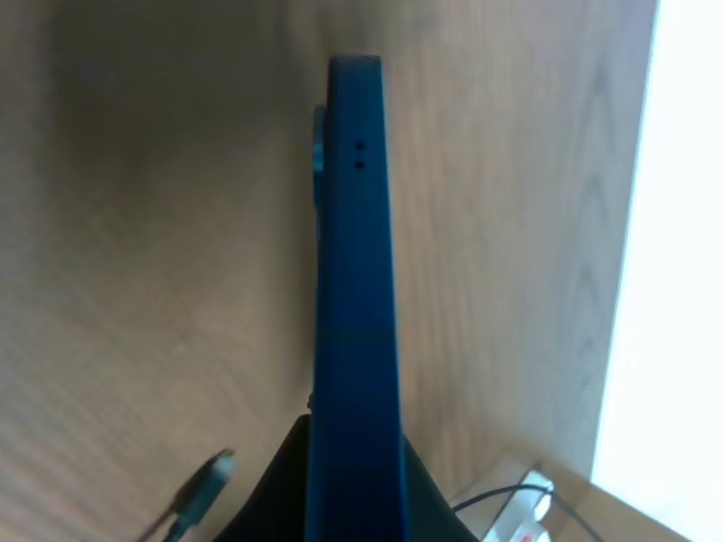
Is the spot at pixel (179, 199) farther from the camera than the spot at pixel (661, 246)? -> No.
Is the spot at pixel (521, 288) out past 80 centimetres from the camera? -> No.
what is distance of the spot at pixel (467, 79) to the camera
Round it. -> 24 centimetres.
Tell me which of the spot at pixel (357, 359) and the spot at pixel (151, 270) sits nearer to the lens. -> The spot at pixel (357, 359).
